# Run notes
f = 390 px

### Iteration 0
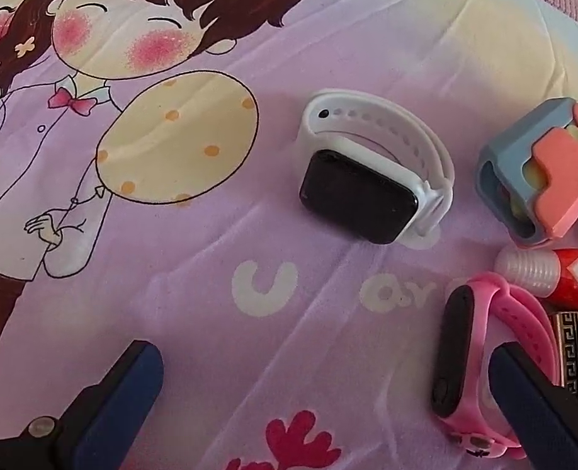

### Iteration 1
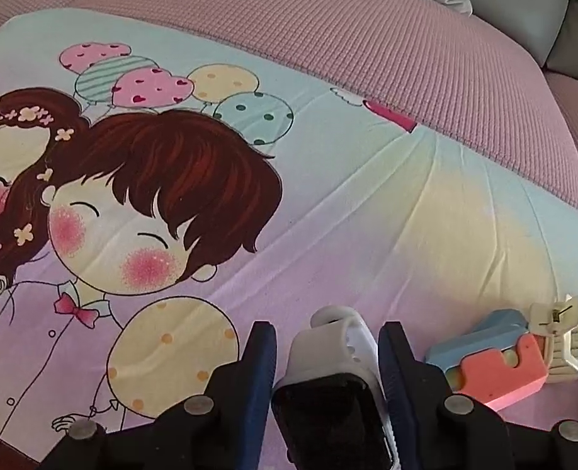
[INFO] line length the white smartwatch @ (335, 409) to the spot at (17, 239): 20.0 centimeters
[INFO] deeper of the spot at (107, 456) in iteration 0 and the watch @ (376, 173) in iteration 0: the watch @ (376, 173) in iteration 0
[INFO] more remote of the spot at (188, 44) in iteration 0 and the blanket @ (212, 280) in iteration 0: the spot at (188, 44) in iteration 0
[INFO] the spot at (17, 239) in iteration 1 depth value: 18.6 centimeters
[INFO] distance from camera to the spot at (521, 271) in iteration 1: 24.5 centimeters
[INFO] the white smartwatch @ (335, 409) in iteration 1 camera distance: 9.2 centimeters
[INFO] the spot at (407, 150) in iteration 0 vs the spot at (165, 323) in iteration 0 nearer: the spot at (165, 323) in iteration 0
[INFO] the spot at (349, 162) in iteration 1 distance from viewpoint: 27.1 centimeters
